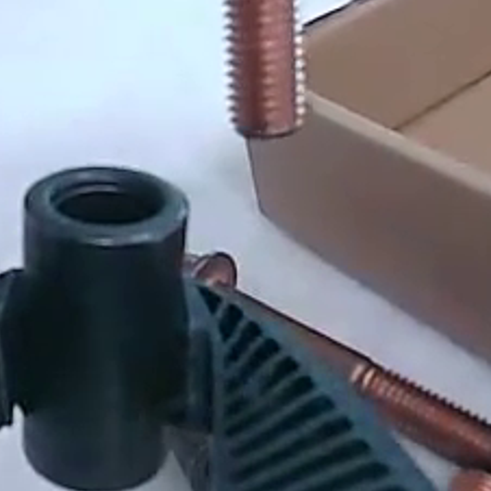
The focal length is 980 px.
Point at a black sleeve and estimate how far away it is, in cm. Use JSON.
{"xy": [105, 298], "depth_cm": 10.9}
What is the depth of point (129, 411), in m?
0.116
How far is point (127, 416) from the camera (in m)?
0.116
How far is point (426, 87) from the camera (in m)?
0.260
